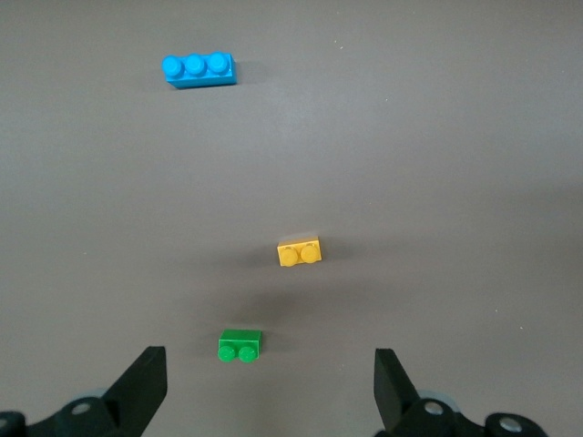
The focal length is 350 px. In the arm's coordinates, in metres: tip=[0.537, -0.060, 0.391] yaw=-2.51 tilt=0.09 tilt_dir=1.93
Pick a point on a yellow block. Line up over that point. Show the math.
Yellow block: pixel (302, 250)
Spot straight below the gripper: (293, 218)
Gap right in the image ≈ 0.014 m
Gap up in the image ≈ -0.039 m
Image right, in the arm's axes = (cos(yaw), sin(yaw)) = (cos(-2.51), sin(-2.51)) = (-0.807, -0.590)
Image up, in the arm's axes = (-sin(yaw), cos(yaw)) = (0.590, -0.807)
Move = gap right × image right + gap up × image up = 0.014 × (-0.807, -0.590) + (-0.039) × (0.590, -0.807) = (-0.034, 0.023) m
Target = tip + move = (0.537, -0.060) + (-0.034, 0.023) = (0.503, -0.037) m
Length of the move = √((-0.034)² + 0.023²) = 0.041 m
Lined up before moving (within 0.02 m)? 0.041 ≥ 0.02, so no
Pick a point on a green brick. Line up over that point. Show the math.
Green brick: pixel (238, 343)
Spot straight below the gripper: (293, 218)
Gap right in the image ≈ -0.090 m
Gap up in the image ≈ -0.188 m
Image right, in the arm's axes = (cos(yaw), sin(yaw)) = (cos(-2.51), sin(-2.51)) = (-0.807, -0.590)
Image up, in the arm's axes = (-sin(yaw), cos(yaw)) = (0.590, -0.807)
Move = gap right × image right + gap up × image up = -0.090 × (-0.807, -0.590) + (-0.188) × (0.590, -0.807) = (-0.038, 0.205) m
Target = tip + move = (0.537, -0.060) + (-0.038, 0.205) = (0.499, 0.145) m
Length of the move = √((-0.038)² + 0.205²) = 0.208 m
Lined up before moving (within 0.02 m)? 0.208 ≥ 0.02, so no
